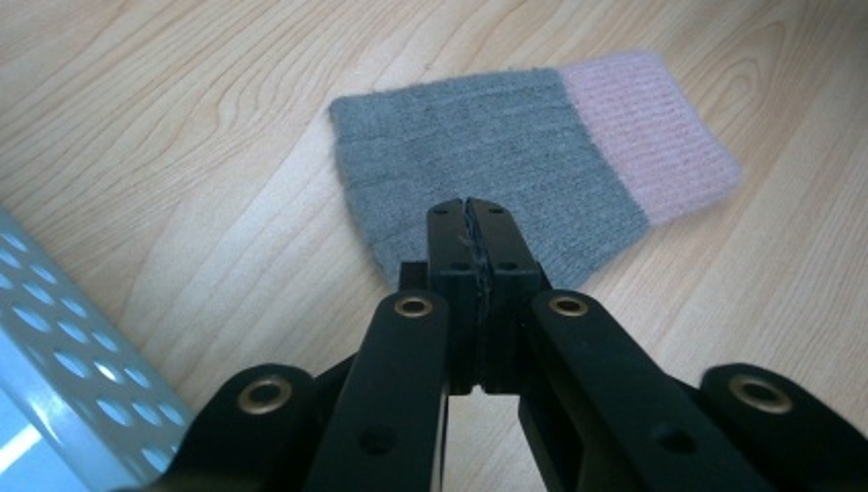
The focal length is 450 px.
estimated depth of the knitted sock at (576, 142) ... 19 cm
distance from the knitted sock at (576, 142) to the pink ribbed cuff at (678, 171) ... 4 cm
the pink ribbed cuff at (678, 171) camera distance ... 18 cm
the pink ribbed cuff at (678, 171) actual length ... 8 cm
